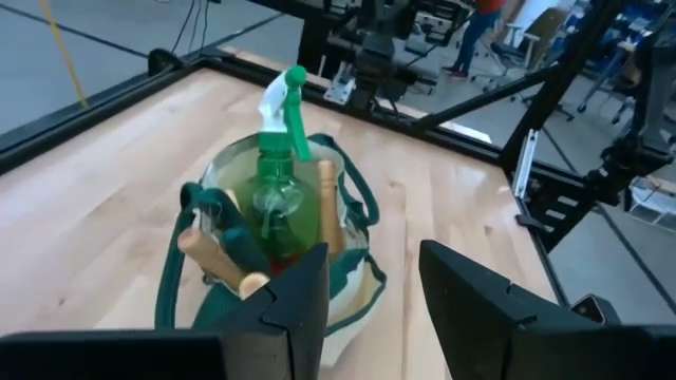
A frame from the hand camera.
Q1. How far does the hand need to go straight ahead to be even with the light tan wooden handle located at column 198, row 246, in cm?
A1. ~8.1cm

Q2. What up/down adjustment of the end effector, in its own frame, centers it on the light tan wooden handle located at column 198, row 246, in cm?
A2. Down: 4.3cm

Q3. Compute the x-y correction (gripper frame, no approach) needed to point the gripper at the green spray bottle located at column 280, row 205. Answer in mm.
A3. Left: 67mm; down: 63mm

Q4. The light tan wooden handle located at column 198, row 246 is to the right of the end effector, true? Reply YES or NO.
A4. NO

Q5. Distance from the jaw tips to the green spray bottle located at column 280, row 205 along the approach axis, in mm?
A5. ~197mm

